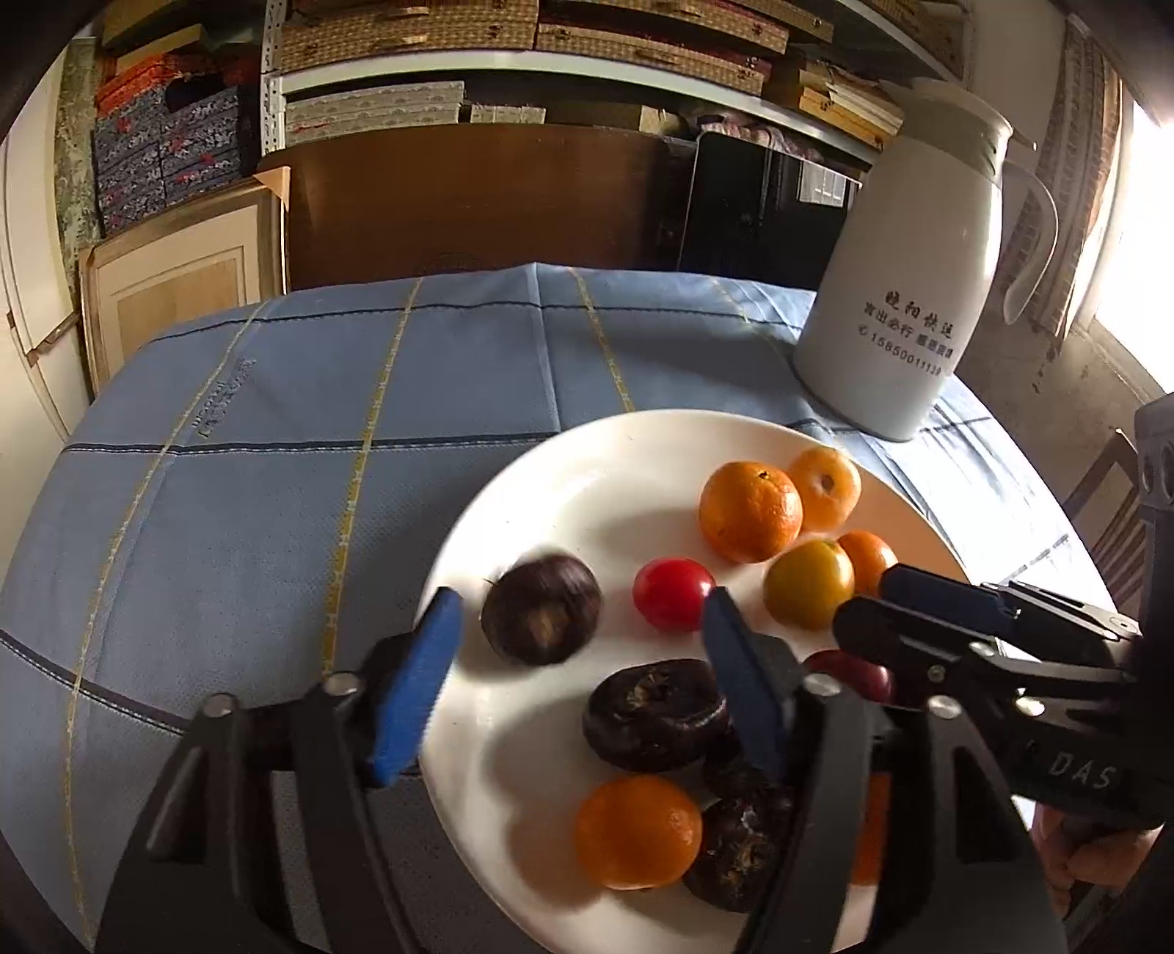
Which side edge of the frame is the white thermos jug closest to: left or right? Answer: right
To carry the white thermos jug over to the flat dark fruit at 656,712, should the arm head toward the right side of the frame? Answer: no
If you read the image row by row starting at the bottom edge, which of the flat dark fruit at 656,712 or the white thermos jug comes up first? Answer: the flat dark fruit
